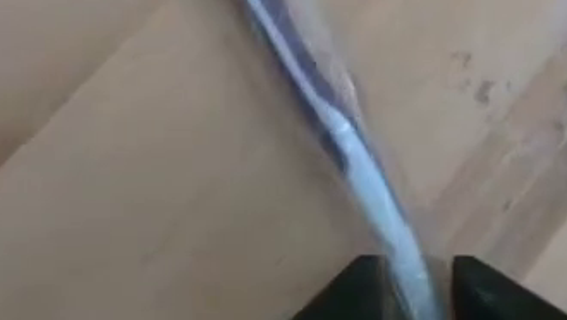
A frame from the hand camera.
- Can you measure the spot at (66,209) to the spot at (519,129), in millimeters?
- They're about 91mm apart.
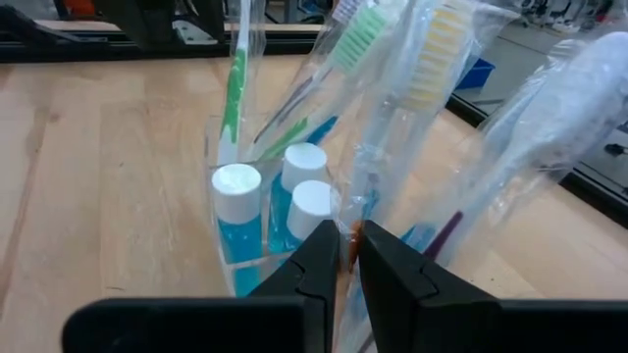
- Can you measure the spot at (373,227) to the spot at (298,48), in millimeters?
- They're about 512mm apart.
